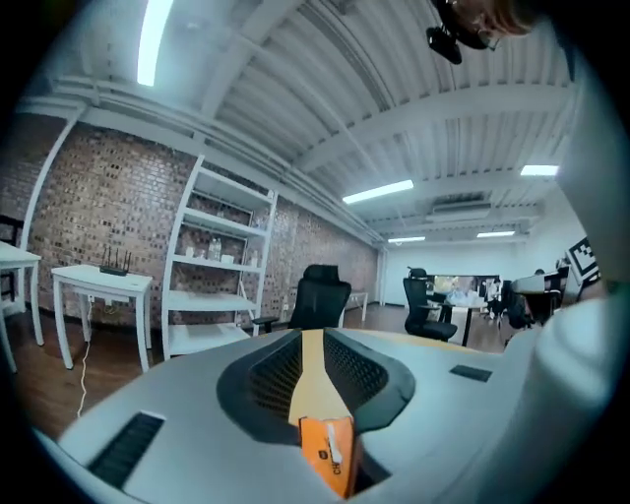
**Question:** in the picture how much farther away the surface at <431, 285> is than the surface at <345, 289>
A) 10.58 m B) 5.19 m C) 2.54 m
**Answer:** C

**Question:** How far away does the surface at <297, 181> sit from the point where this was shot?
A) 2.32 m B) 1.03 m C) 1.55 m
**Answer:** A

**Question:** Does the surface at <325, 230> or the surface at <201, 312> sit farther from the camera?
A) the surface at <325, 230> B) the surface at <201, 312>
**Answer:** A

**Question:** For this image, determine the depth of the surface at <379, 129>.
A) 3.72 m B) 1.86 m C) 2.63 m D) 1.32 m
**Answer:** D

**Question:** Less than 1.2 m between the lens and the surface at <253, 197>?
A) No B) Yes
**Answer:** A

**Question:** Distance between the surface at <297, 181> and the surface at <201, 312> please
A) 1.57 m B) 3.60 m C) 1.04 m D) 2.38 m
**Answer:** D

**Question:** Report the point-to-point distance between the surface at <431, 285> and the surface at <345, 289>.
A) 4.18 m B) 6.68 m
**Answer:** A

